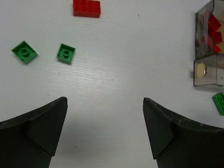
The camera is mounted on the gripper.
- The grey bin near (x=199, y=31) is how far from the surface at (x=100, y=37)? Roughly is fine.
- approximately 30 centimeters
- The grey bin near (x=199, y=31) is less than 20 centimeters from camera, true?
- no
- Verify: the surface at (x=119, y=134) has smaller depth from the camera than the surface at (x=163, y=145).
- no
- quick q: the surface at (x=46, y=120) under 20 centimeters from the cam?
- yes
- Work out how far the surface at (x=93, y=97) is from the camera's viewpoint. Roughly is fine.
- approximately 32 centimeters
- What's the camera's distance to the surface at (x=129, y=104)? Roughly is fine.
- approximately 34 centimeters
